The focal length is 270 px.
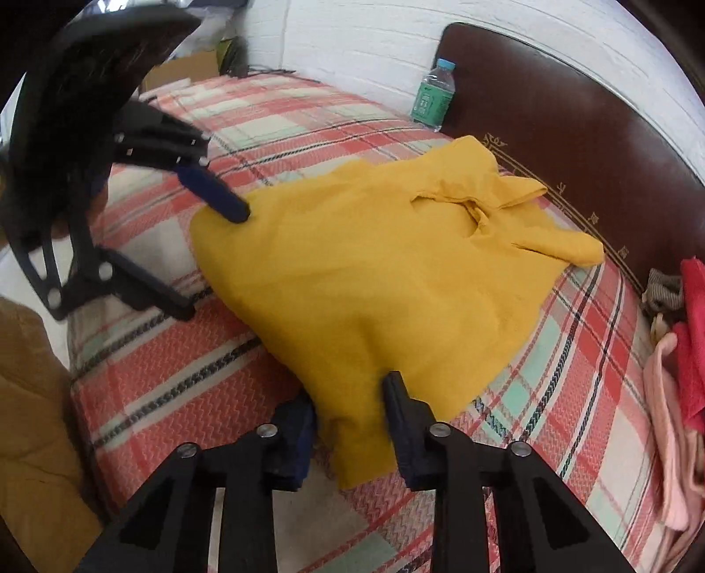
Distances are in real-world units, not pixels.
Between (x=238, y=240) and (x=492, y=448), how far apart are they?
15.2 cm

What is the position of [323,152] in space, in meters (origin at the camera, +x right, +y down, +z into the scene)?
(-0.035, -0.175, 0.269)

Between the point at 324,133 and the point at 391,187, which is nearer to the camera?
the point at 391,187

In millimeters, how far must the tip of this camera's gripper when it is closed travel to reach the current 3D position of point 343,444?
34

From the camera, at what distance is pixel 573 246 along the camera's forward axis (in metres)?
0.20

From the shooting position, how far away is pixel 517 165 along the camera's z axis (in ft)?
1.14

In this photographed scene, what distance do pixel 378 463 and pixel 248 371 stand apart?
0.245ft

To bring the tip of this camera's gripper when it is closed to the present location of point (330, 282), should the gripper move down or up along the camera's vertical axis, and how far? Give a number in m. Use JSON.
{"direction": "up", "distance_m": 0.049}

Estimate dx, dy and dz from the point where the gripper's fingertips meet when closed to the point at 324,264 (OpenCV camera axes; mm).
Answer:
(-16, -58, 3)

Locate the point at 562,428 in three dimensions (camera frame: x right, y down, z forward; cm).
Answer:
(14.1, 8.1, 13.1)

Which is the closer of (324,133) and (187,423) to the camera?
(187,423)

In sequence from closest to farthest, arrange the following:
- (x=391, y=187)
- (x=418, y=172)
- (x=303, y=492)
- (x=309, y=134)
(x=303, y=492)
(x=391, y=187)
(x=418, y=172)
(x=309, y=134)

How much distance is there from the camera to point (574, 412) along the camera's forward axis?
13.8cm

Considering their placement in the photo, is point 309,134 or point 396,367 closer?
point 396,367

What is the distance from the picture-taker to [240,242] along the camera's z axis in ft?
0.45

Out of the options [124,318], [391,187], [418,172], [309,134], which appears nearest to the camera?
[124,318]

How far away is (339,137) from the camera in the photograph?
0.995 ft

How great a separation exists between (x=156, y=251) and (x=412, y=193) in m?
0.20

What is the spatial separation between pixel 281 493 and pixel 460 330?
0.12m

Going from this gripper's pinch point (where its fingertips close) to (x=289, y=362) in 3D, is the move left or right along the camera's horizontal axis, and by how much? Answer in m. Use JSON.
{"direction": "left", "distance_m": 0.029}

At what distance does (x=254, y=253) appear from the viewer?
0.14 m

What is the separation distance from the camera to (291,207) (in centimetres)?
16.3

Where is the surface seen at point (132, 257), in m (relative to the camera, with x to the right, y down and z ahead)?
(-0.163, -0.038, 0.148)

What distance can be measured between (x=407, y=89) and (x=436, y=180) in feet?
1.35

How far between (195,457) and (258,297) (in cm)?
7.8

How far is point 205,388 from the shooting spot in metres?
0.11

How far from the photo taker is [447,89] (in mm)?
344
